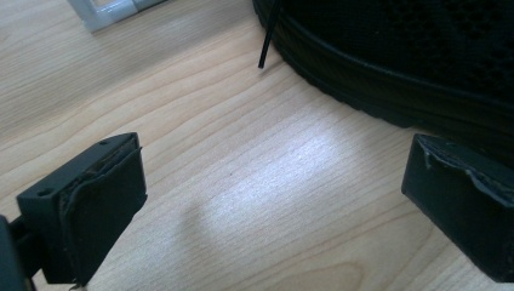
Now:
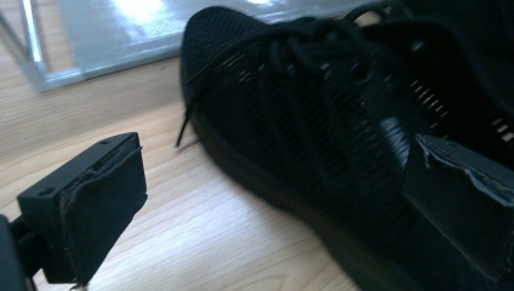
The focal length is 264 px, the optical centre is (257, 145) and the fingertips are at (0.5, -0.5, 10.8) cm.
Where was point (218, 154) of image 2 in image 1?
[319, 67]
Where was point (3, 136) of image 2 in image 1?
[66, 81]
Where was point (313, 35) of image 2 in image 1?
out of view
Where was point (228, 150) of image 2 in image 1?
[335, 57]
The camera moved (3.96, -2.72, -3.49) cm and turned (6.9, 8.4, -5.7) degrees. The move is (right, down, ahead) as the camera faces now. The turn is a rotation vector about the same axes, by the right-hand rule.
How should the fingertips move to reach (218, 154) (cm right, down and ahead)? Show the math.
Same point in image 1: (319, 67)
Lens distortion: small
Without the rotation = (319, 67) rotated by (-6.9, -8.4, 5.7) degrees = (284, 106)
Shift in x = 284 - 218 = 66 px
Pixels from centre = 284 - 257 = 27 px
Depth = (focal length * move right - pixels from centre * move ahead) / shift = (264 * 3.96 - 27 * (-3.49)) / 66 = (1045.44 - (-94.23)) / 66 = 1139.67 / 66 = 17.3 cm
Right of the camera = (x - centre x) * depth / focal length = (218 - 257) * 17.3 / 264 = -2.6 cm
Down from the camera = (y - centre y) * depth / focal length = (154 - 145) * 17.3 / 264 = 0.6 cm
From the fingertips = (right, down, depth) - fingertips = (-2.6, 0.6, 17.3) - (0.5, -0.5, 10.8) = (-3.1, 1.1, 6.5) cm
Between the fingers? no
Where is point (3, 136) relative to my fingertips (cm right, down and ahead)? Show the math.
Same point in image 1: (66, 81)
Lens distortion: small
Without the rotation = (66, 81) rotated by (-6.9, -8.4, 5.7) degrees = (13, 86)
Shift in y = 86 - 136 = -50 px
Pixels from centre = 86 - 145 = -59 px
Depth = (focal length * move down - pixels from centre * move ahead) / shift = (264 * (-2.72) - (-59) * (-3.49)) / (-50) = (-718.08 - 205.91) / (-50) = -923.99 / (-50) = 18.5 cm
Right of the camera ≈ -18.0 cm
Down from the camera ≈ -0.7 cm
From the fingertips = (right, down, depth) - fingertips = (-18.0, -0.7, 18.5) - (0.5, -0.5, 10.8) = (-18.5, -0.2, 7.7) cm
Between the fingers? no
